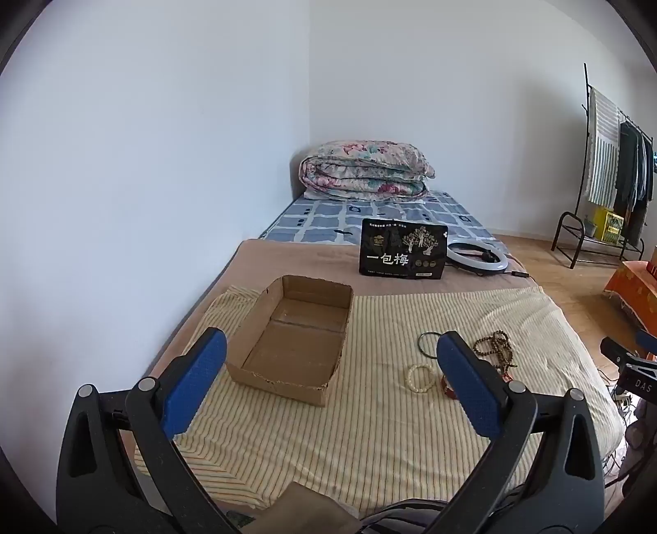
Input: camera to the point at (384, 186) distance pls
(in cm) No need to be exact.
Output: 134 centimeters
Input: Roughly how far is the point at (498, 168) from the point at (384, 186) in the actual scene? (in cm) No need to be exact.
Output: 112 centimeters
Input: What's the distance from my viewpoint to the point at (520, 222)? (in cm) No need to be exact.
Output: 176 centimeters
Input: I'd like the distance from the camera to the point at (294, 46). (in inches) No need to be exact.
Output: 42 inches
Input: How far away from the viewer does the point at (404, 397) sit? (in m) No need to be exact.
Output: 0.35 meters
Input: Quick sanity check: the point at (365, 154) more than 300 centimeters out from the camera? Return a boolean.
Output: false
